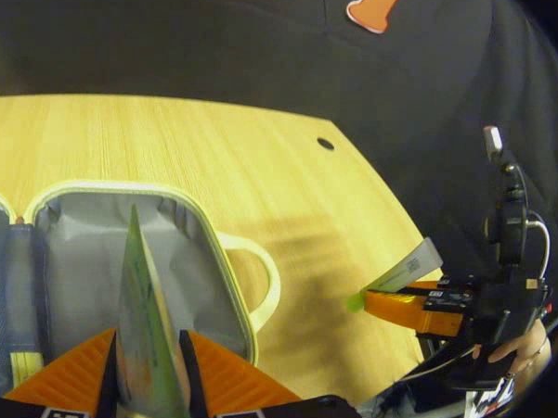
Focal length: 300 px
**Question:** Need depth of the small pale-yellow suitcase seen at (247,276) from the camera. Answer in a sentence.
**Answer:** The depth of the small pale-yellow suitcase seen at (247,276) is 383 millimeters.

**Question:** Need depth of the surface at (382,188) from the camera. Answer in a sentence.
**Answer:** The depth of the surface at (382,188) is 824 millimeters.

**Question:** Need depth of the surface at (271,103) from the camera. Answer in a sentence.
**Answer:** The depth of the surface at (271,103) is 784 millimeters.

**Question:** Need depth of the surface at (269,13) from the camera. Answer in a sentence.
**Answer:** The depth of the surface at (269,13) is 500 millimeters.

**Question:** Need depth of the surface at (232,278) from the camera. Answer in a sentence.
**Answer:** The depth of the surface at (232,278) is 305 millimeters.

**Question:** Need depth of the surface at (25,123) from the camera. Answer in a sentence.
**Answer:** The depth of the surface at (25,123) is 403 millimeters.

